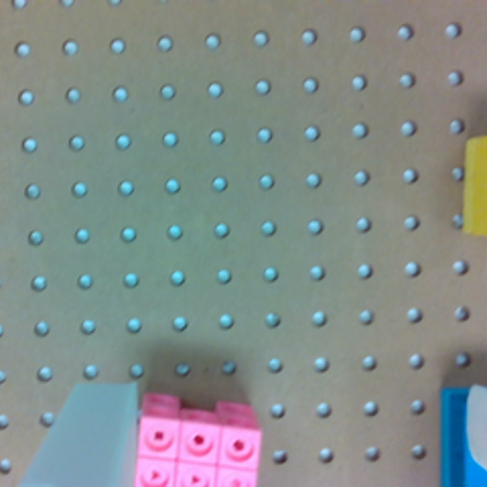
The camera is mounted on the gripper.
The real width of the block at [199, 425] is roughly 1.9 centimeters.
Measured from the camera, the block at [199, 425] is 30.3 centimeters away.
